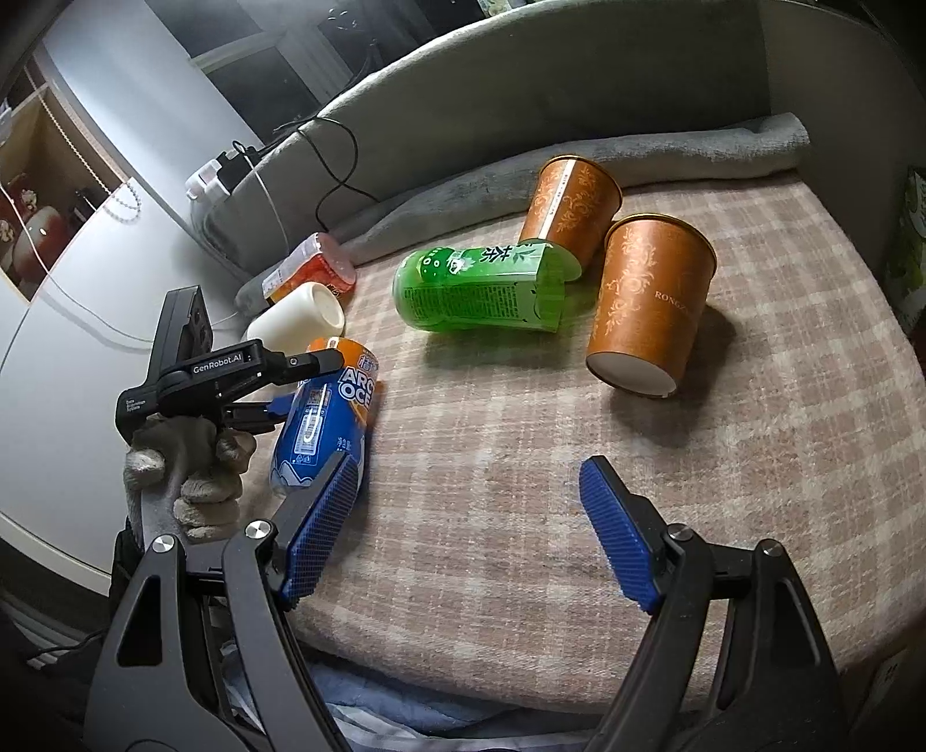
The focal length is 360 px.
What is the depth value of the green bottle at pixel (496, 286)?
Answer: around 217 mm
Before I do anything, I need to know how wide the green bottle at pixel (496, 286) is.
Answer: around 54 mm
